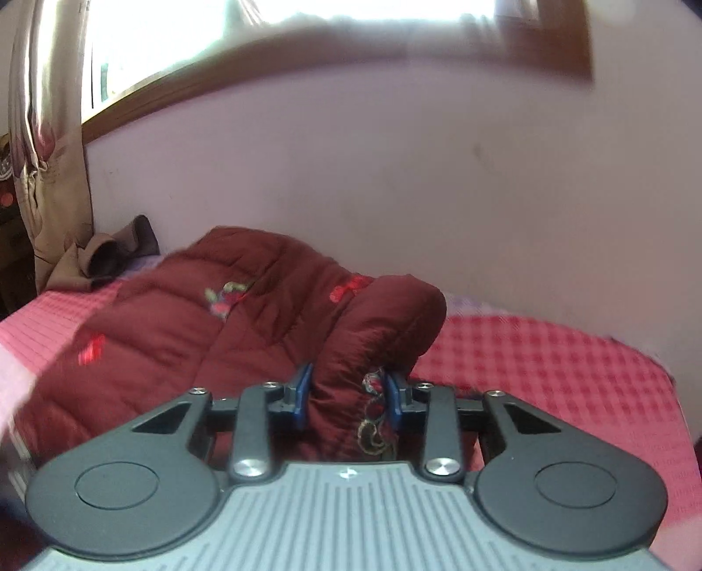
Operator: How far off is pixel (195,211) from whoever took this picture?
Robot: 603 mm
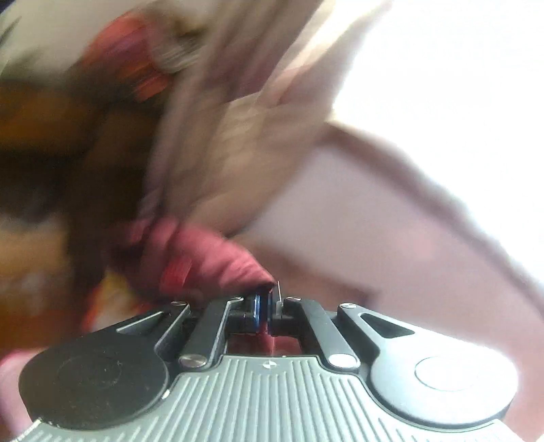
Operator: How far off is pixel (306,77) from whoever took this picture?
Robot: 466 mm
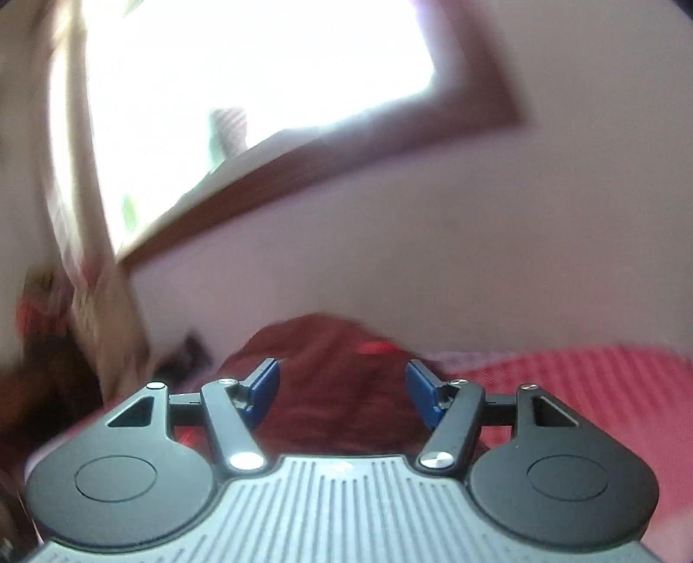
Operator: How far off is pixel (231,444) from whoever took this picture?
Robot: 63 mm
